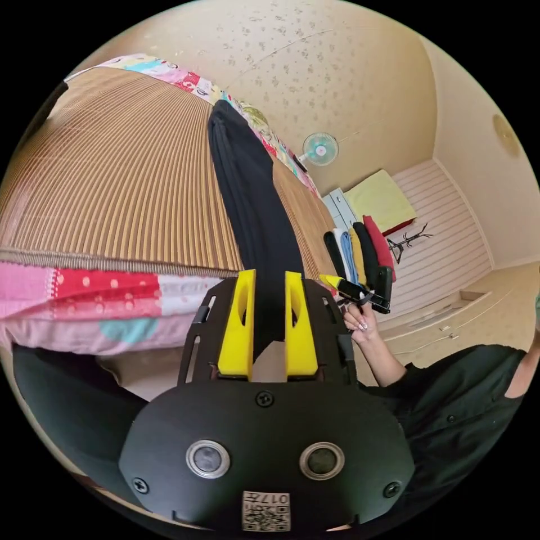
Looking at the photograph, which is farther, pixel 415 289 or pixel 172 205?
pixel 415 289

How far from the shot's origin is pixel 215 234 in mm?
212

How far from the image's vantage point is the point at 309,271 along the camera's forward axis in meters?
0.445

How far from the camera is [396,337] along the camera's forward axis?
1.285 meters

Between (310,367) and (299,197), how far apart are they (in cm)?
81.2

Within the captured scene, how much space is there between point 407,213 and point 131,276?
2.606 m

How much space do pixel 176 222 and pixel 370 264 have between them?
2.595 ft

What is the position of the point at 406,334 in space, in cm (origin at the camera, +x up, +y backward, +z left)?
(-60.0, -122.5, -137.3)

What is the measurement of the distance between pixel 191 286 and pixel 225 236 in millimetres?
100

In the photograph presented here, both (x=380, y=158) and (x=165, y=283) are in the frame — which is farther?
(x=380, y=158)

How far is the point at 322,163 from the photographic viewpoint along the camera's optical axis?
127.8cm

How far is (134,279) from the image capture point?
0.361 feet

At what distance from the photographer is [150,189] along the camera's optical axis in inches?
5.86

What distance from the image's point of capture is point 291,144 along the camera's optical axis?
131.9cm

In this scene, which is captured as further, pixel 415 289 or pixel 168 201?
pixel 415 289

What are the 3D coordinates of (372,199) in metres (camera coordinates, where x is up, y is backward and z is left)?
(1.110, -1.885, -1.424)

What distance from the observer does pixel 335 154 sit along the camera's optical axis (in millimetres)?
1186

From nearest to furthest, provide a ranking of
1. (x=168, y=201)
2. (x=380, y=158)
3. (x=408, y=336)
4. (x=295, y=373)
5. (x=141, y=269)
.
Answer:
(x=295, y=373), (x=141, y=269), (x=168, y=201), (x=408, y=336), (x=380, y=158)

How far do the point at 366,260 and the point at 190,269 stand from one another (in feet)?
2.552

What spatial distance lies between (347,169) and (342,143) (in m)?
0.455

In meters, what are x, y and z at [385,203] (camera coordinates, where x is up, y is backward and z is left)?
(1.025, -1.773, -1.577)

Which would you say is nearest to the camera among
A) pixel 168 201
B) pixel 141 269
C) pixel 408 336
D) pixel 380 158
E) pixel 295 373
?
pixel 295 373

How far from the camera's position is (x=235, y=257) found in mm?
228
